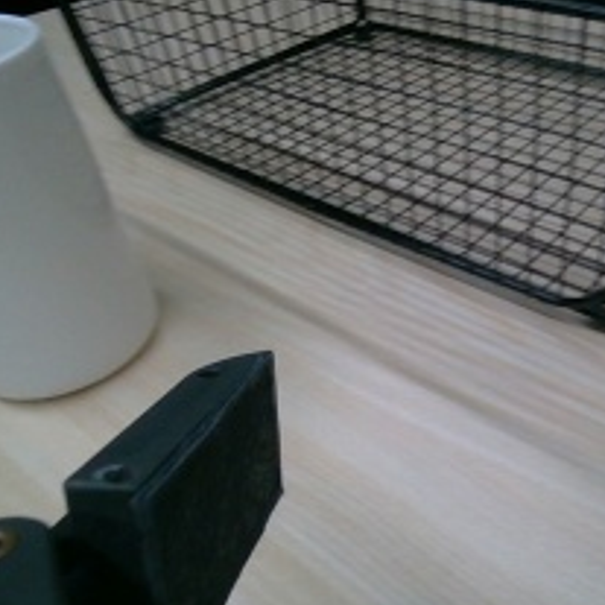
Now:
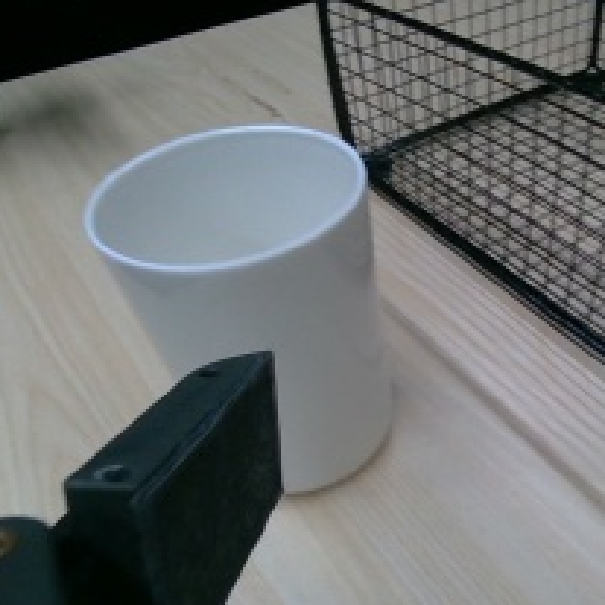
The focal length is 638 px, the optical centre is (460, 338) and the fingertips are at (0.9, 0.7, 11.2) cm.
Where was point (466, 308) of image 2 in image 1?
[239, 223]
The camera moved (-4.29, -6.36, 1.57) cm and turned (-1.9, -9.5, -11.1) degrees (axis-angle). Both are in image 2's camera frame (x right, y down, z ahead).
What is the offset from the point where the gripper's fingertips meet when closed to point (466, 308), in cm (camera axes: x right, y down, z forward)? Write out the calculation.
Match in image 1: (239, 223)
Lens distortion: small
Corrected for the turn = (239, 223) rotated by (1.9, 9.5, 11.1) degrees = (377, 177)
Disparity in y = 177 - 308 = -131 px
Pixels from centre = 177 - 338 = -161 px
Depth = (focal length × move down - pixels from centre × move ahead) / disparity = (638 × (-6.36) - (-161) × 1.57) / (-131) = (-4057.68 - (-252.77)) / (-131) = -3804.91 / (-131) = 29.0 cm
Right of the camera = (x - centre x) × depth / focal length = (466 - 460) × 29.0 / 638 = 0.3 cm
Down from the camera = (y - centre y) × depth / focal length = (308 - 338) × 29.0 / 638 = -1.4 cm
Offset = (right, down, depth) - fingertips = (0.3, -1.4, 29.0) - (0.9, 0.7, 11.2) = (-0.6, -2.1, 17.8) cm
Between the fingers? no
